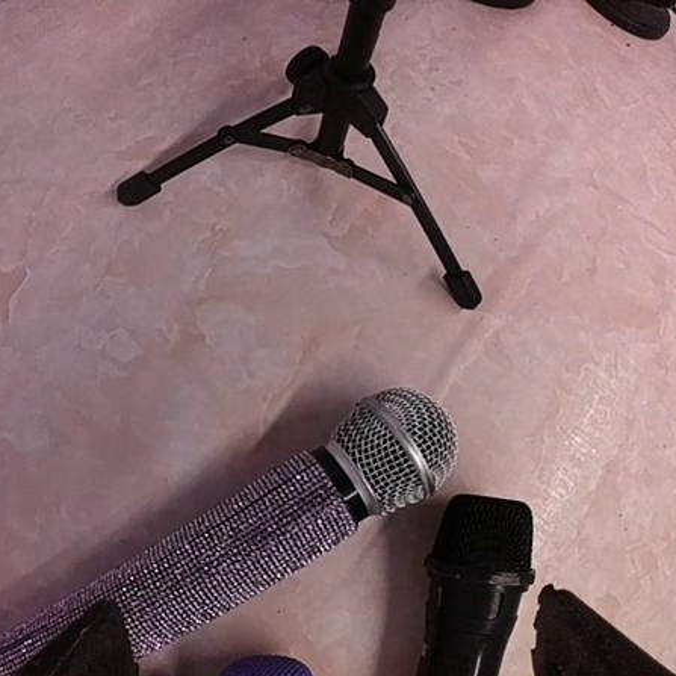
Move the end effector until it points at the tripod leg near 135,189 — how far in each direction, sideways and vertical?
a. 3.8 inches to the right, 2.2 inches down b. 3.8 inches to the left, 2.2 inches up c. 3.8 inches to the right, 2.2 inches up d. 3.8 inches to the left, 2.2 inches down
b.
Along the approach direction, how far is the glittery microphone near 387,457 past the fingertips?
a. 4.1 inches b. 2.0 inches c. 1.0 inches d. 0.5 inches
a.
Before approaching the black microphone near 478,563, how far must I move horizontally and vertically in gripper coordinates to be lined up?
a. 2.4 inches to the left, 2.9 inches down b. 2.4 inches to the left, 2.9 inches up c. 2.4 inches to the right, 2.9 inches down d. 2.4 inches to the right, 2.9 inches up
c.
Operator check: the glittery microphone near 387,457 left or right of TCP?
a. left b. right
b.
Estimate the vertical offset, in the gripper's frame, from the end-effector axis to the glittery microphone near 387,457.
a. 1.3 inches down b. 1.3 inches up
a.
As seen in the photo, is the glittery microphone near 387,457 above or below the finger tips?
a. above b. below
a.
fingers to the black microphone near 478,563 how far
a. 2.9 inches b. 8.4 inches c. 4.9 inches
c.
